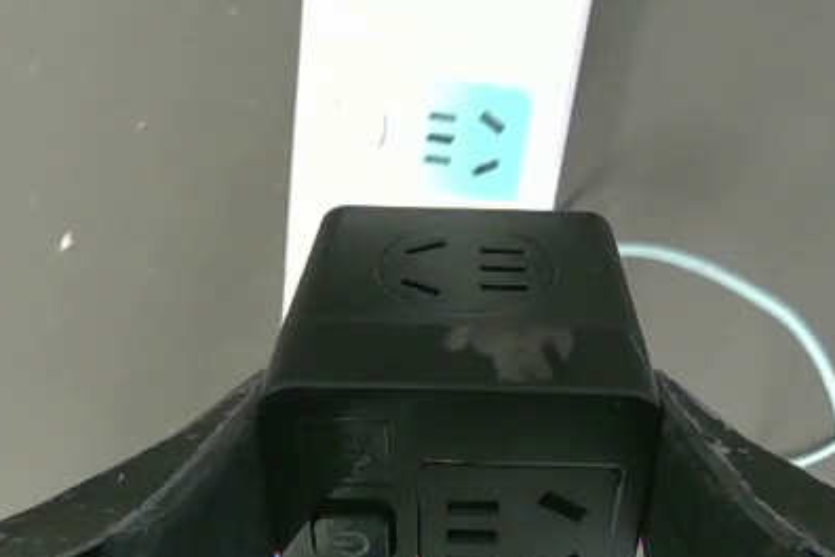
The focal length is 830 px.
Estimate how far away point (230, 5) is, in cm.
25.5
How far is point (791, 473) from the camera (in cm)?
9.8
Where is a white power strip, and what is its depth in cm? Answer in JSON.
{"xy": [445, 15], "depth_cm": 22.9}
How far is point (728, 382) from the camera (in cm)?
30.4
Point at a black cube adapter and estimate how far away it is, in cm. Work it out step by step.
Pixel: (464, 416)
Endpoints: (262, 423), (656, 432)
Size in pixels = √((656 - 262)² + (432 - 423)²) = 394 px
Real size ≈ 5.7 cm
Distance from the camera = focal length × real size / size in pixels = 830 × 5.7 / 394 = 12.0 cm
